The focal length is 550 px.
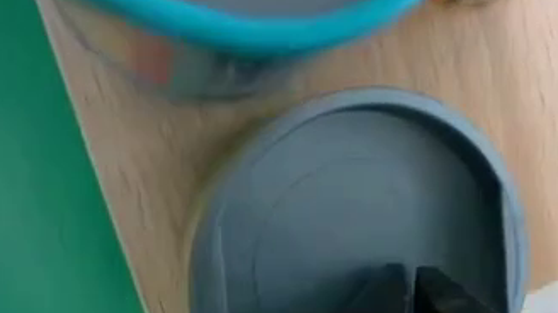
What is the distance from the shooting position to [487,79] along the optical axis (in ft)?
0.457

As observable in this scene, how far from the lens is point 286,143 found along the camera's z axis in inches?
4.22

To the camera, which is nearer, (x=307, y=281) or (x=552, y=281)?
(x=307, y=281)

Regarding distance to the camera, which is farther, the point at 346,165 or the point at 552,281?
the point at 552,281

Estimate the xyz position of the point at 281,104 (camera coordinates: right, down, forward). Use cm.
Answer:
(0.1, -1.2, 12.9)

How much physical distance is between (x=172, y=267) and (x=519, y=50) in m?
0.103

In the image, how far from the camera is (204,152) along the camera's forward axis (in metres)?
0.126

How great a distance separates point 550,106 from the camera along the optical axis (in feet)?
0.469

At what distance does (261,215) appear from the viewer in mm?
107

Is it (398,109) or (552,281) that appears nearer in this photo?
(398,109)

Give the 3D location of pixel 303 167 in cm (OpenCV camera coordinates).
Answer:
(0.5, 0.2, 10.8)

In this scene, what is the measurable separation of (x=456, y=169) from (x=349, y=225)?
0.027 meters

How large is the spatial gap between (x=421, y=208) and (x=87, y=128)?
7.1cm

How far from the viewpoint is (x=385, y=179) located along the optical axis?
11.1 cm

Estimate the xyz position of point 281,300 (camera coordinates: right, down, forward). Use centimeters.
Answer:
(0.1, 2.8, 10.7)

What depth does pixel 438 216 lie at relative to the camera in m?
0.113

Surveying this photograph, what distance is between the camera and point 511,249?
4.55 inches

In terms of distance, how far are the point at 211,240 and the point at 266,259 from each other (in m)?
0.011

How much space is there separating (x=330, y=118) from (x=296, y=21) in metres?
0.041

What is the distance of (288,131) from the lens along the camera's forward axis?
107mm

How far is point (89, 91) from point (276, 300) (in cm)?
5.8
